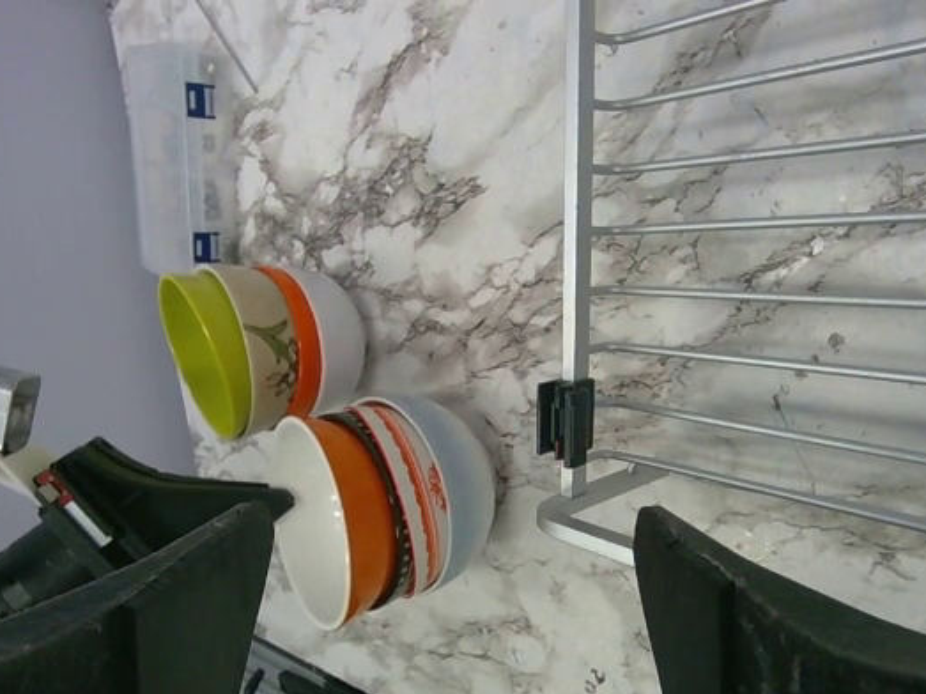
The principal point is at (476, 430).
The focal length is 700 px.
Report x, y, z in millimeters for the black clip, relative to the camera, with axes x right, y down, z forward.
(35, -10, 265)
